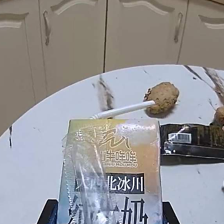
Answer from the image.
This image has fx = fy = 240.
Relative to the camera, the round white table seen at (x=13, y=186) sits at a depth of 0.17 m.
The z-distance from the camera to the white straw seen at (x=126, y=110) is 0.25 m.
Of the spot at pixel (x=6, y=59) and the spot at pixel (x=83, y=74), the more distant from the viewpoint is the spot at pixel (x=83, y=74).
In this image, the depth of the spot at pixel (x=32, y=28) is roughly 0.85 m.
The z-distance from the camera to the spot at pixel (x=193, y=77) is 0.34 m.
The depth of the spot at pixel (x=62, y=100) is 0.28 m.
The picture puts the spot at pixel (x=127, y=17) at a depth of 1.13 m.
The estimated depth of the spot at pixel (x=145, y=168) from the camera is 0.11 m.
